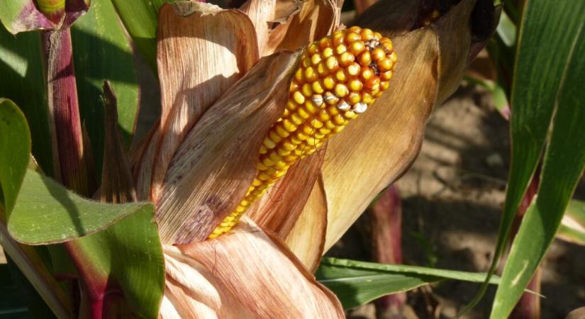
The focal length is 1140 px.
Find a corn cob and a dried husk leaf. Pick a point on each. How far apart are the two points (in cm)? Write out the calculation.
Corn cob: at (320, 103), depth ≈ 58.4 cm
Dried husk leaf: at (223, 152), depth ≈ 62.8 cm
Difference across the image ≈ 5.8 cm
Depth difference = 62.8 - 58.4 = 4.4 cm
Total distance = √(difference across the image² + depth difference²) = √(5.8² + 4.4²) = 7.3 cm
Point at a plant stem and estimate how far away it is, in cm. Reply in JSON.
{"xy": [64, 112], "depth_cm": 63.0}
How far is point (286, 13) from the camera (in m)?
0.634
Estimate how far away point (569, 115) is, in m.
0.685
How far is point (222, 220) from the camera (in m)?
0.656
